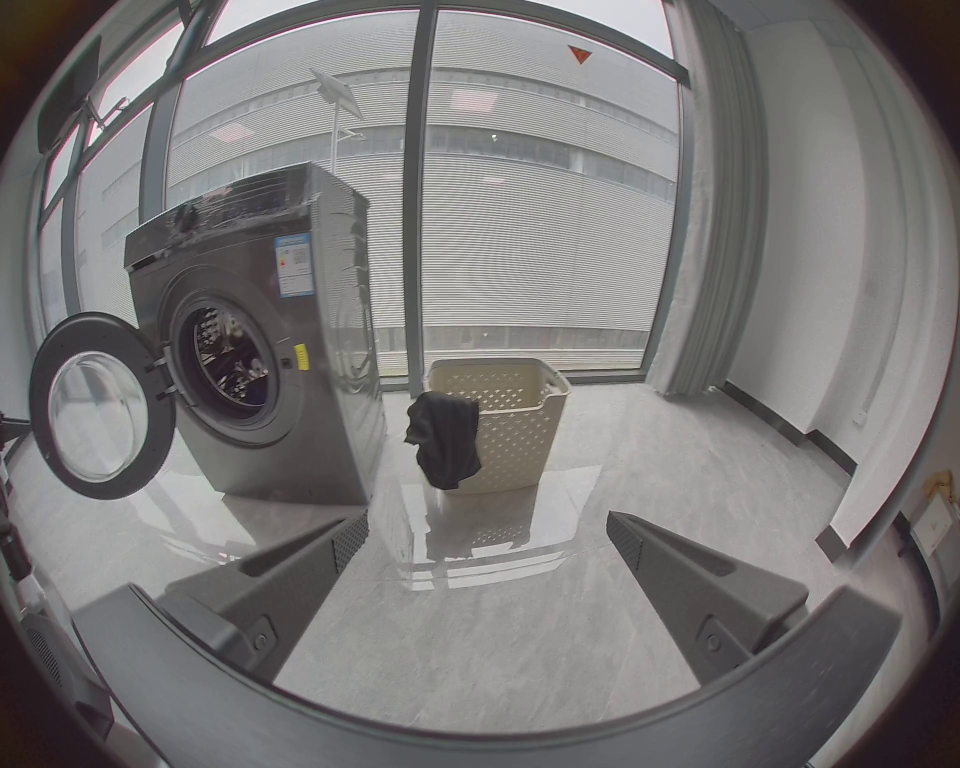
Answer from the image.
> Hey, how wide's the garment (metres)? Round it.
0.16
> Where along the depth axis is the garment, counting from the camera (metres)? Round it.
0.57
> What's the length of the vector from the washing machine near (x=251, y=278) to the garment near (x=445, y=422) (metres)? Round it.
0.50
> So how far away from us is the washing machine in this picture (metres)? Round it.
0.37
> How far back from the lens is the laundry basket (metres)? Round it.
0.89
